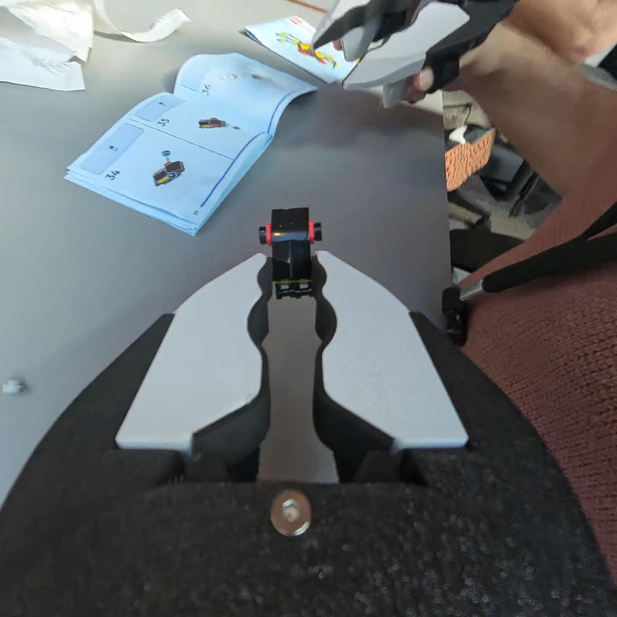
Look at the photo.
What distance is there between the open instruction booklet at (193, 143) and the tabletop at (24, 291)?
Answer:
15.2 cm
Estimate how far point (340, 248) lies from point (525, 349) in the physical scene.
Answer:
12.9 cm
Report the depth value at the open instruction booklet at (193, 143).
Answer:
24.7 cm
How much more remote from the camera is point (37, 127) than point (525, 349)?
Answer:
5.5 cm
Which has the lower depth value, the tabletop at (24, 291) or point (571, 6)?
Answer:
the tabletop at (24, 291)
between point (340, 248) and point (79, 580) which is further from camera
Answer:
point (340, 248)
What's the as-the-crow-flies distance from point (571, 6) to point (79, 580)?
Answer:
85.9 cm
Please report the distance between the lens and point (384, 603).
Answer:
4.5 cm
